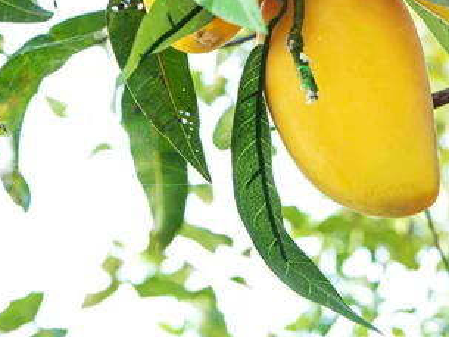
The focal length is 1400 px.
**Question:** Depth to the green leaf @ [267, 196], please. Give it in mm. A rough figure will do. Say it as you would aloud.
**Answer:** Six hundred eighty-eight millimetres.

**Question:** What's the camera's distance to the yellow mango @ [356, 90] in mm? A rough figure will do. Say it as you would aloud.
**Answer:** Six hundred forty-six millimetres.

